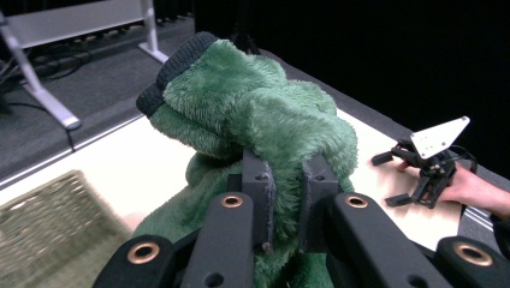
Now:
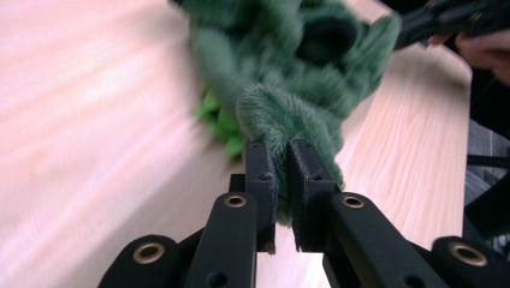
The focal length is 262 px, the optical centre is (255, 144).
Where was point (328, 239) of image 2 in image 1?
on the gripper
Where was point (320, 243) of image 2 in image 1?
on the gripper
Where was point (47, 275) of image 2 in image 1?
out of view
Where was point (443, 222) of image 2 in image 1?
out of view
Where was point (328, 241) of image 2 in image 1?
on the gripper
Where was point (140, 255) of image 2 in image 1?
on the gripper
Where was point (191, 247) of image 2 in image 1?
on the gripper
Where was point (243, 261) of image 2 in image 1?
on the gripper
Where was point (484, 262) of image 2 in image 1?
on the gripper
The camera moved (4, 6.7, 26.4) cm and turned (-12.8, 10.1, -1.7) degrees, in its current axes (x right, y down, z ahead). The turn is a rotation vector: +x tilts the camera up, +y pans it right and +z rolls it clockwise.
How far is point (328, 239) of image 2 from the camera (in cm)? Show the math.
Same point in image 1: it moves with the camera, so can't triangulate
Estimated depth ≈ 7.7 cm
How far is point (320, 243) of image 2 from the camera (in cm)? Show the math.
Same point in image 1: it moves with the camera, so can't triangulate
Estimated depth ≈ 8.2 cm
